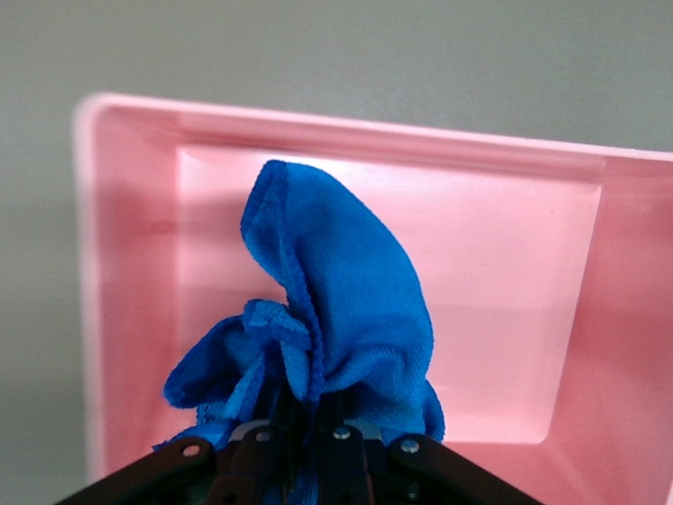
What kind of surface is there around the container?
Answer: A plain grey surface
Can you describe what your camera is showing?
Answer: A black gripper is holding a crumpled blue cloth over an otherwise empty-looking pink rectangular bin on a grey surface.
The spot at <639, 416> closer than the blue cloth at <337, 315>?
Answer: No
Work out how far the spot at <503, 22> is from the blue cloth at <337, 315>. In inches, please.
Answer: 9.8 inches
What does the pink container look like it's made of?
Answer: It seems to be made of smooth, slightly shiny plastic.
